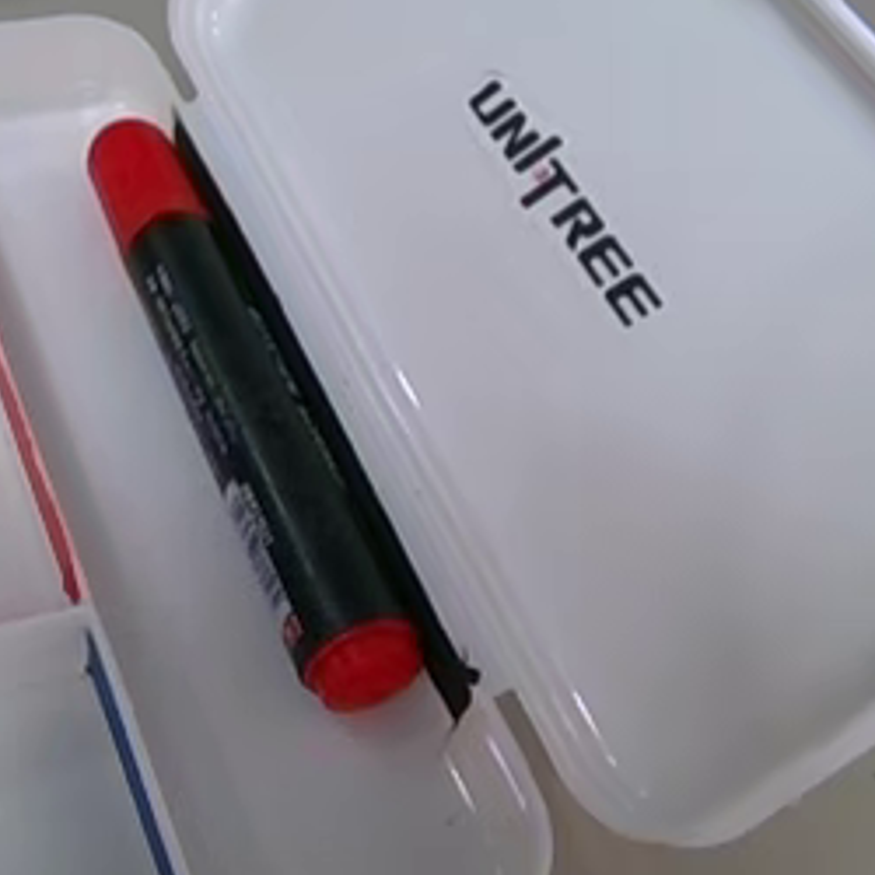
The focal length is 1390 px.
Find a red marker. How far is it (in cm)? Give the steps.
Pixel: (246, 453)
Opposite edges: (201, 436), (292, 391)
Apparent span = √((292 − 201)² + (436 − 391)²) = 102 px
Real span ≈ 1.5 cm
Distance from the camera = focal length × real span ÷ apparent span = 1390 × 1.5 ÷ 102 = 20.4 cm
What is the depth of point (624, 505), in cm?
17.8
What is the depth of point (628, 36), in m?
0.191
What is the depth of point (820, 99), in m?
0.170
